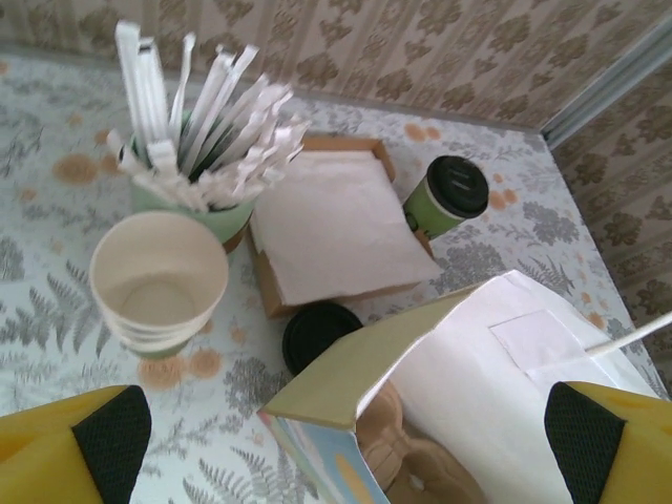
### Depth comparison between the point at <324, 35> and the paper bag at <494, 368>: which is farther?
the point at <324, 35>

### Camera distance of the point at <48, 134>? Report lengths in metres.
0.45m

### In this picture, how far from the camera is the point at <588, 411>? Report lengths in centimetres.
8cm

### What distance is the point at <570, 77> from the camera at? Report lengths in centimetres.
77cm

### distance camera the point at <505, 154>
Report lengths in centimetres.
78cm

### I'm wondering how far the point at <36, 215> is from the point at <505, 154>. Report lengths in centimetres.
74cm

